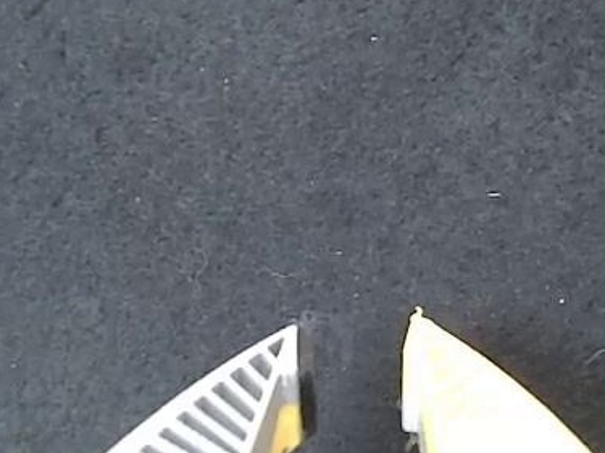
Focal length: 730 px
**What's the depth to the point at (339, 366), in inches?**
About 5.9in from the camera.

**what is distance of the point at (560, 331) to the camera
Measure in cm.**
Roughly 14.5cm.

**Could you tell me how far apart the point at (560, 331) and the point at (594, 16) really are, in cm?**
I'd say 6.8cm.

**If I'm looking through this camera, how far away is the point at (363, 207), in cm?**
Depth: 15.4cm.

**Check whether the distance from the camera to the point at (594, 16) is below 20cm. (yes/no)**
yes

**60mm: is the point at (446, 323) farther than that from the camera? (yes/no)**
yes

